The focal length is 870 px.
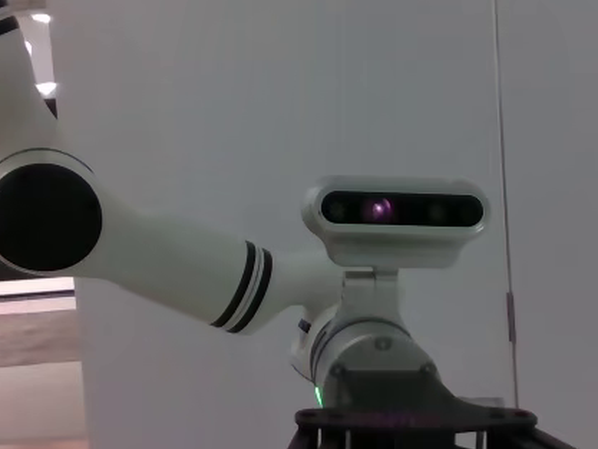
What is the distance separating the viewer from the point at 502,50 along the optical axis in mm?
752

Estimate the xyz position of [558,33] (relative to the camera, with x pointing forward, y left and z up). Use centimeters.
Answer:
(74.5, -22.4, 16.5)

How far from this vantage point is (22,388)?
357.2 centimetres

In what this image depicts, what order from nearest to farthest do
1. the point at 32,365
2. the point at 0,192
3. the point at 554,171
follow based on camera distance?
the point at 0,192
the point at 554,171
the point at 32,365

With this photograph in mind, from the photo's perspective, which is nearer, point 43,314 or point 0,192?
point 0,192

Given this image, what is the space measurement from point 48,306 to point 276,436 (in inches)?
154.12

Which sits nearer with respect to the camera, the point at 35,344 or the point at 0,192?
the point at 0,192

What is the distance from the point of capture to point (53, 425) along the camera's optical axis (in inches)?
125.05

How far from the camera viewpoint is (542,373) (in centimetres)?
77.4

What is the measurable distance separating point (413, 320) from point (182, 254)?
1.150ft

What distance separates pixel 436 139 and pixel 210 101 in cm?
20.7

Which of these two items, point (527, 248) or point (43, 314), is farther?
point (43, 314)

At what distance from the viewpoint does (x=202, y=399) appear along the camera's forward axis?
81.7 cm

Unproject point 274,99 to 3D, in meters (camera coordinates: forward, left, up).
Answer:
(0.781, 0.022, 0.112)

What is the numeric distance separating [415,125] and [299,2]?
150 millimetres

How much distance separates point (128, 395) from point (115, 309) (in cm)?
8.3

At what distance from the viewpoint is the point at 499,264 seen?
0.769 meters

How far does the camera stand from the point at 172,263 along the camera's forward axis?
48.3cm

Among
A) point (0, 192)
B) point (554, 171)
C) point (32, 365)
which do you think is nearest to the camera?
point (0, 192)

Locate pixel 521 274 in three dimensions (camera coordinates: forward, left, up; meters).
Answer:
(0.769, -0.198, -0.045)

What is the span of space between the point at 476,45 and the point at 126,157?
1.084 ft

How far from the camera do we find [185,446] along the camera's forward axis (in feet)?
2.698

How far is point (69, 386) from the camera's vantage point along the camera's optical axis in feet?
11.637
